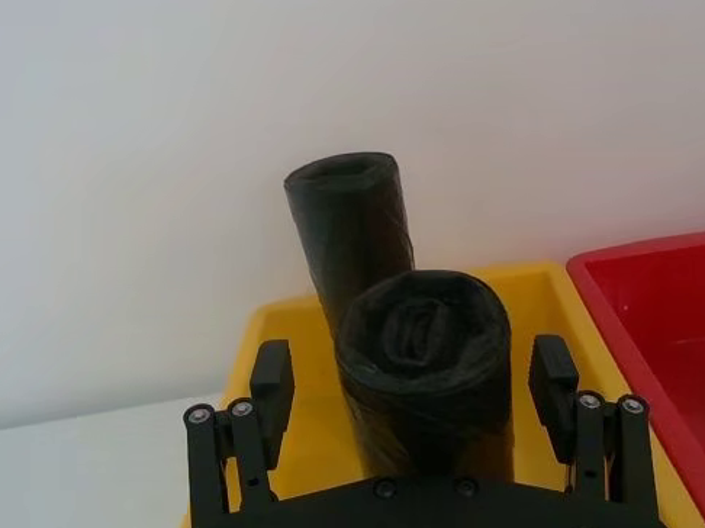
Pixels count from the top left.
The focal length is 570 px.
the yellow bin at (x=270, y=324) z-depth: 34.7 centimetres
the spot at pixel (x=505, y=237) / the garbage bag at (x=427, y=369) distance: 24.6 centimetres
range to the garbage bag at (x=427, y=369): 12.2 centimetres
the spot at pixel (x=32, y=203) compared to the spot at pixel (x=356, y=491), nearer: the spot at pixel (x=356, y=491)
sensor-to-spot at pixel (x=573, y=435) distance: 14.0 centimetres
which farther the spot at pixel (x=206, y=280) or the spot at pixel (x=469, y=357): the spot at pixel (x=206, y=280)
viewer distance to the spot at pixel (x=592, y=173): 33.0 centimetres
